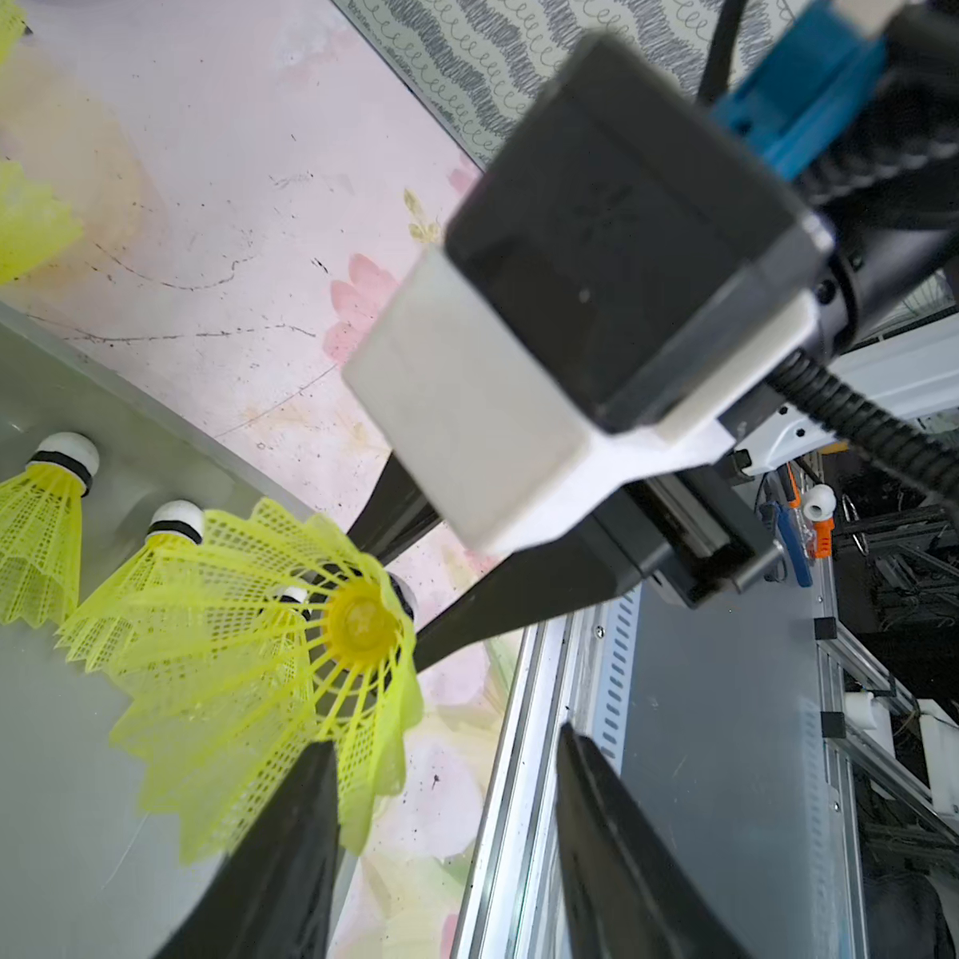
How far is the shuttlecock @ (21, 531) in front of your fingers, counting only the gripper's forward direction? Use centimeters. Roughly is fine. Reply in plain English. To be level with the shuttlecock @ (21, 531), the gripper must still advance 11 centimeters.
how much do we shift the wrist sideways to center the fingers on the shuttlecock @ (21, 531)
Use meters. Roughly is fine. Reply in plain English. The lateral move that lines the hand up with the shuttlecock @ (21, 531) is 0.16 meters to the left.
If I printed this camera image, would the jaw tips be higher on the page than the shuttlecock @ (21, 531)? No.
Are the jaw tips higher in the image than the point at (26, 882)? Yes.
